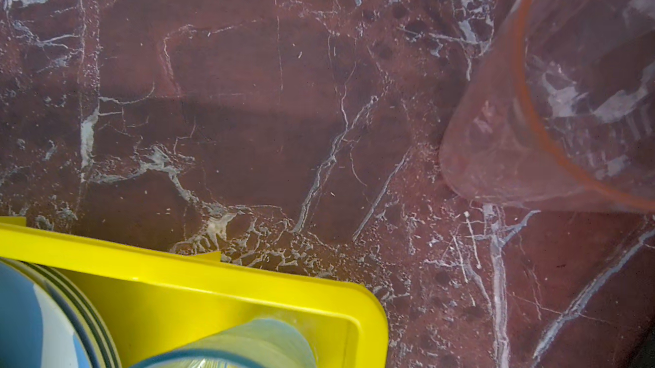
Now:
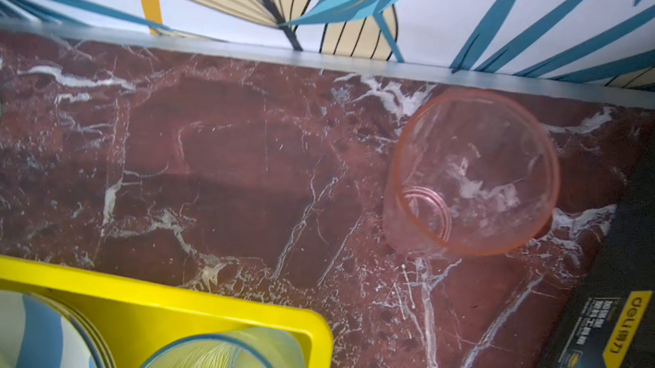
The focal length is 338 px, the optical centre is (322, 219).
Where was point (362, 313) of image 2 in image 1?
[411, 275]
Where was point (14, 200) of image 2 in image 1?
out of view
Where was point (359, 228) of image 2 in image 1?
[408, 164]
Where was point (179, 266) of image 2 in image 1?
[179, 217]
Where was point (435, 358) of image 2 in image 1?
[506, 330]
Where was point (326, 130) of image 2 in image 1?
[361, 28]
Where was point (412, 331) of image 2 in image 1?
[476, 297]
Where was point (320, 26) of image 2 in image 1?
out of view
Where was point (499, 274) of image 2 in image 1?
[599, 223]
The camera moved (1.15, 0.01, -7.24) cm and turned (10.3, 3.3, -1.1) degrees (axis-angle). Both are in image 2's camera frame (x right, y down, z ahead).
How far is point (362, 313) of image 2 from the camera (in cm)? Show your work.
Same point in image 1: (411, 275)
Lens distortion: small
Without the rotation = (411, 275) rotated by (-10.3, -3.3, 1.1) degrees = (392, 340)
Parallax in x = 392 - 362 = 30 px
Pixels from centre = 392 - 322 = 70 px
Depth = (focal length × move right - pixels from centre × move ahead) / parallax = (338 × 1.15 - 70 × (-7.24)) / 30 = (388.7 - (-506.8)) / 30 = 895.5 / 30 = 29.9 cm
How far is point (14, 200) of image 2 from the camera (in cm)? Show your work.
Same point in image 1: out of view, so can't triangulate
Depth by eye ≈ 33.1 cm
